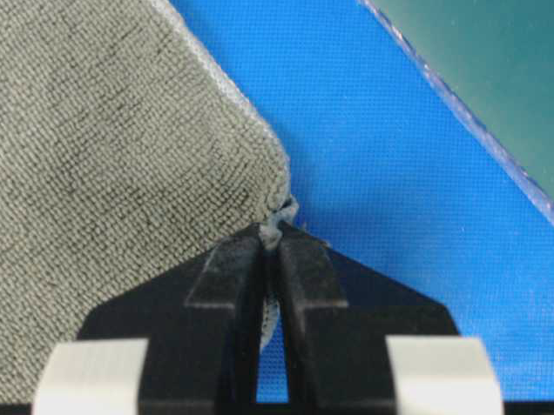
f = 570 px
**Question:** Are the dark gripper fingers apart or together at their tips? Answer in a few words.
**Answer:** Together at the tips

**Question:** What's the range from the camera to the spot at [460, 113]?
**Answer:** 17.4 centimeters

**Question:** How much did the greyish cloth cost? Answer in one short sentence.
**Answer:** I can't tell its price from the photo.

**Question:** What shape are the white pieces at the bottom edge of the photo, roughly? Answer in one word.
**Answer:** Rectangular

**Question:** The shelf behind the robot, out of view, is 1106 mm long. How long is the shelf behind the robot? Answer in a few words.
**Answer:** 1106 mm

